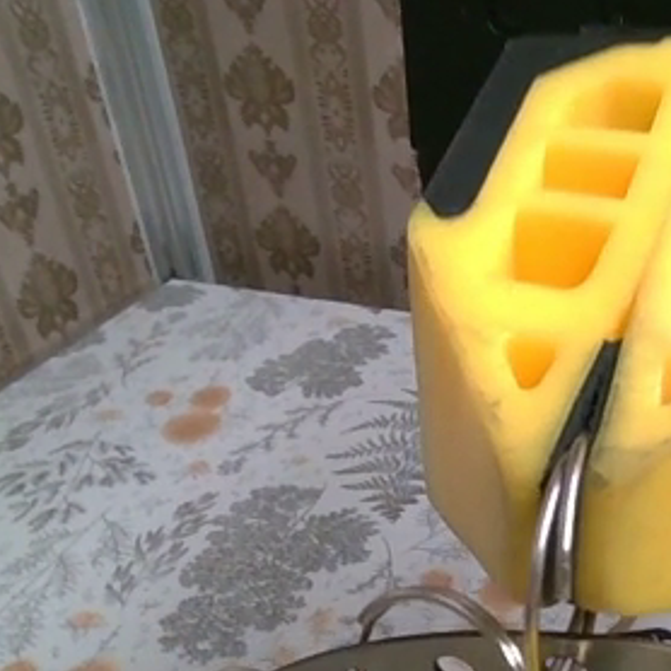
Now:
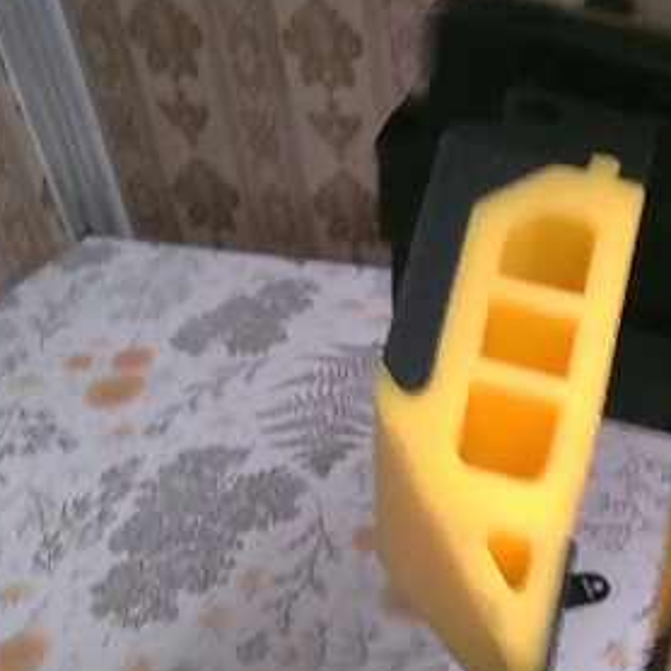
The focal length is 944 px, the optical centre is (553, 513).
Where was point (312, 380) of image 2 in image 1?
[385, 424]
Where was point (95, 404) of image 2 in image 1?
[173, 439]
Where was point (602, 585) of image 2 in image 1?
out of view
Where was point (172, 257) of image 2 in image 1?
[253, 300]
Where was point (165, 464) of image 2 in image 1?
[238, 501]
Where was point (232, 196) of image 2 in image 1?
[313, 244]
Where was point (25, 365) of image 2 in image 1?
[107, 399]
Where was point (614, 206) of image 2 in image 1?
moved
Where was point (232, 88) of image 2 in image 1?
[321, 140]
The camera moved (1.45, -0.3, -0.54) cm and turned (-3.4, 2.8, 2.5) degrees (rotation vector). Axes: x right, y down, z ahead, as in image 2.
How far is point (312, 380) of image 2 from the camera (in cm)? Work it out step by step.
Match in image 1: (385, 424)
Lens distortion: small
Corrected for the turn = (385, 424) rotated by (3.4, -2.8, -2.5) degrees = (331, 374)
Disparity in x = 331 - 312 = 19 px
Pixels from centre = 331 - 553 = -222 px
Depth = (focal length * move right - pixels from centre * move ahead) / disparity = (944 * 1.45 - (-222) * (-0.54)) / 19 = (1368.8 - 119.88) / 19 = 1248.92 / 19 = 65.7 cm
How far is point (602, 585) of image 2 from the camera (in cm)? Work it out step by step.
Match in image 1: out of view, so can't triangulate
Estimated depth: about 50.4 cm
